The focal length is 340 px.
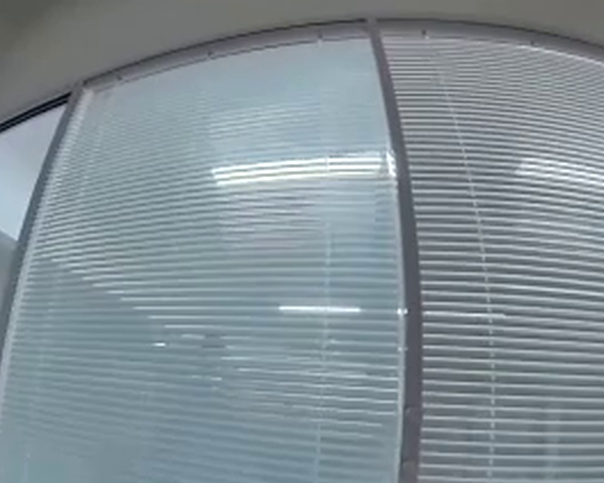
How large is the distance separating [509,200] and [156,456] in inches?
36.76

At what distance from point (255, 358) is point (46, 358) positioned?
551 mm

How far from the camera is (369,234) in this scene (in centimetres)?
75.6

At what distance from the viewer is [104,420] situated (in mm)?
595

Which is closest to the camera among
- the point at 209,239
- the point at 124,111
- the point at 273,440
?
the point at 273,440

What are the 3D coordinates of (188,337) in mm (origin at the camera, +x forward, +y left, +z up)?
(679, 235, -197)

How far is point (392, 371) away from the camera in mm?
613

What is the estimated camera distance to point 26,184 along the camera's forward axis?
1090 millimetres

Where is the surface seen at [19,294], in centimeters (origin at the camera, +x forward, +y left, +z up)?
(77.4, 79.5, -10.5)

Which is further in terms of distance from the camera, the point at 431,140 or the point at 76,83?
the point at 76,83

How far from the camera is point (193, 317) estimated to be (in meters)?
0.700

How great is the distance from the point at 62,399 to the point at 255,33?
4.234 ft

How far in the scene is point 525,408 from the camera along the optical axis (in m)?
0.558

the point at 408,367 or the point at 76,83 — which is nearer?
the point at 408,367

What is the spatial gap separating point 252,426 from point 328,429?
14.3 centimetres

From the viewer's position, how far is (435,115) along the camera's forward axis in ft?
2.967

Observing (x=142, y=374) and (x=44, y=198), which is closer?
(x=142, y=374)

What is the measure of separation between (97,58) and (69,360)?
1.189 m

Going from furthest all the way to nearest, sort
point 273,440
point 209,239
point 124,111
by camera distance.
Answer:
1. point 124,111
2. point 209,239
3. point 273,440

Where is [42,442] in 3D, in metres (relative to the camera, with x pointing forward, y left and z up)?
(0.568, 0.609, -0.454)

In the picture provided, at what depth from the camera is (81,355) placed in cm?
67.4

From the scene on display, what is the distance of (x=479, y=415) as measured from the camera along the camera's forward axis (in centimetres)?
55.9

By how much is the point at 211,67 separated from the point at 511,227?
38.17 inches
